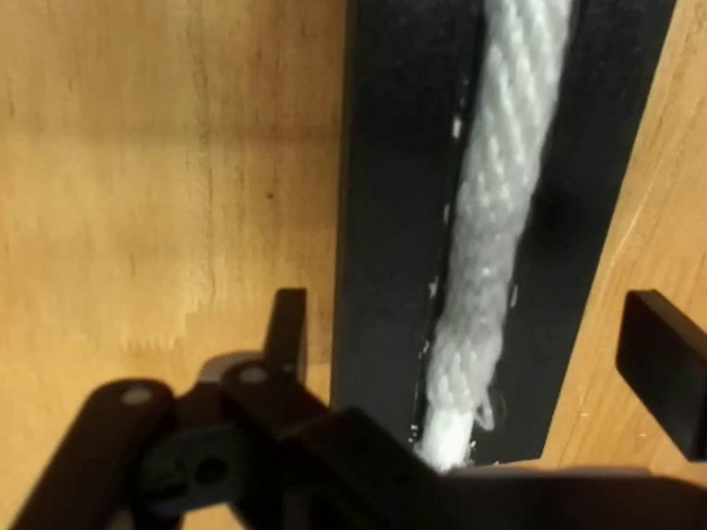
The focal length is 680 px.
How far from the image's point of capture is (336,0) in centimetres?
18.2

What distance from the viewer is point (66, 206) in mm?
205

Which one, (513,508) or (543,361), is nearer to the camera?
(513,508)

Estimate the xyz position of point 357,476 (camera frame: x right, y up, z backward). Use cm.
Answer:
(0.0, -2.7, -8.6)

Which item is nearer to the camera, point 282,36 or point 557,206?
point 557,206

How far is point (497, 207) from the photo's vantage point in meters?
0.161

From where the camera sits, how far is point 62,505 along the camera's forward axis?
87 millimetres

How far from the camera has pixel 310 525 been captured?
0.329 feet

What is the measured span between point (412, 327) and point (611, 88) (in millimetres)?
77

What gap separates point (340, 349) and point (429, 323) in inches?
1.00

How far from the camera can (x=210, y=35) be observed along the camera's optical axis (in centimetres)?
18.3

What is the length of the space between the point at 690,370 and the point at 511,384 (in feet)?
0.215

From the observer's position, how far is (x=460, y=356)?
0.611 ft

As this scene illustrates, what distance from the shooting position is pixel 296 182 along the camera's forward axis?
21.2cm

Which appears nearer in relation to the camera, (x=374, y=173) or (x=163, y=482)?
(x=163, y=482)

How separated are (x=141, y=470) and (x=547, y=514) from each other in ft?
0.185

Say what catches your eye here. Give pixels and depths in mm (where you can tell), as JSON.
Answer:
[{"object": "rope", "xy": [502, 179]}, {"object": "bar", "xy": [397, 189], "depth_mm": 160}]

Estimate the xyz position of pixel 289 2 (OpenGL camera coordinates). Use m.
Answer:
(-0.017, 0.071, -0.181)
